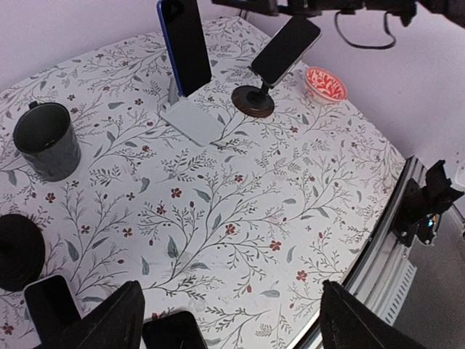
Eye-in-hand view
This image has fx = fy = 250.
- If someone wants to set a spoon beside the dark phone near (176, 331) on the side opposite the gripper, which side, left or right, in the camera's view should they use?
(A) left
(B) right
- (A) left
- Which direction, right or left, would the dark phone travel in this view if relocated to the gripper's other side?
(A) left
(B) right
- (B) right
